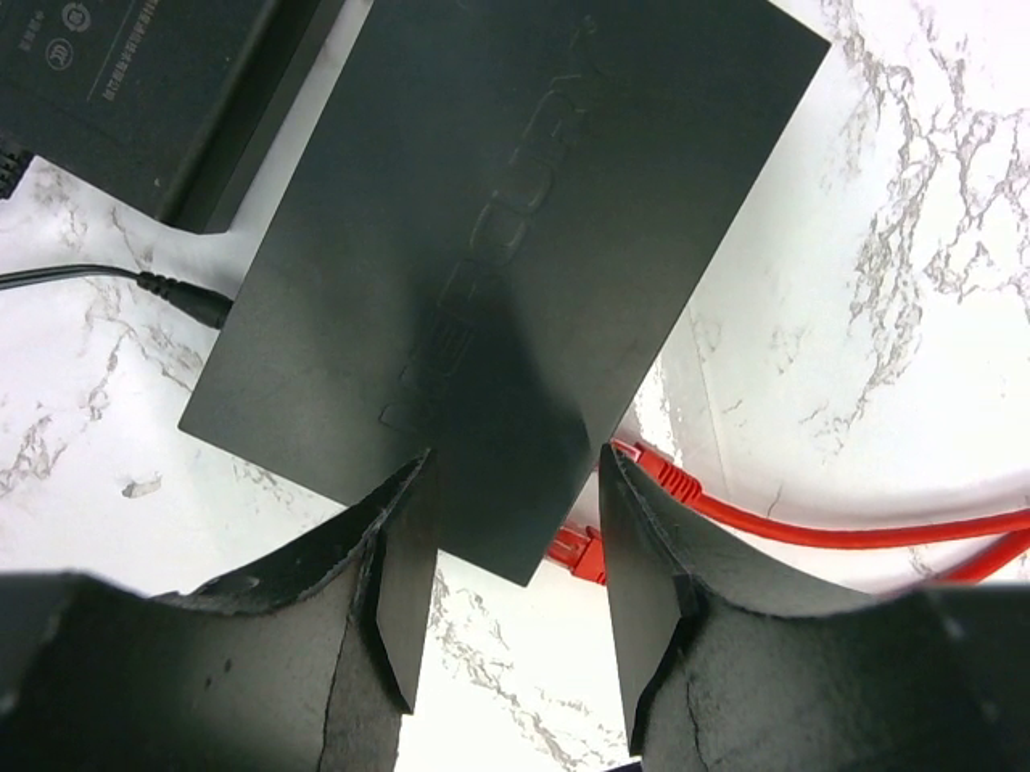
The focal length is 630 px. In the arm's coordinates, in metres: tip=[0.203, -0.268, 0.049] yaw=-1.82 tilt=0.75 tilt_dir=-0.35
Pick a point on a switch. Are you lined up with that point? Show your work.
Switch: pixel (499, 274)
Going straight down, the gripper lands at: (512, 453)
Offset right in the picture ≈ -0.002 m
Offset up in the picture ≈ 0.046 m
Picture right, in the arm's axes = (cos(yaw), sin(yaw)) = (cos(-1.82), sin(-1.82)) = (-0.247, -0.969)
Picture up, in the arm's axes = (-sin(yaw), cos(yaw)) = (0.969, -0.247)
Move = offset right · picture right + offset up · picture up = -0.002 · (-0.247, -0.969) + 0.046 · (0.969, -0.247) = (0.045, -0.009) m
New position = tip + move = (0.203, -0.268) + (0.045, -0.009) = (0.248, -0.277) m
Distance to move = √(0.045² + (-0.009)²) = 0.046 m
Lined up (within 0.02 m)? 0.046 ≥ 0.02, so no
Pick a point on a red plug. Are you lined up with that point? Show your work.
Red plug: pixel (578, 552)
Going straight down, the gripper lands at: (512, 453)
Offset right in the picture ≈ 0.021 m
Offset up in the picture ≈ -0.032 m
Picture right, in the arm's axes = (cos(yaw), sin(yaw)) = (cos(-1.82), sin(-1.82)) = (-0.247, -0.969)
Picture up, in the arm's axes = (-sin(yaw), cos(yaw)) = (0.969, -0.247)
Move = offset right · picture right + offset up · picture up = 0.021 · (-0.247, -0.969) + (-0.032) · (0.969, -0.247) = (-0.036, -0.012) m
New position = tip + move = (0.203, -0.268) + (-0.036, -0.012) = (0.167, -0.280) m
Distance to move = √((-0.036)² + (-0.012)²) = 0.038 m
Lined up (within 0.02 m)? 0.038 ≥ 0.02, so no
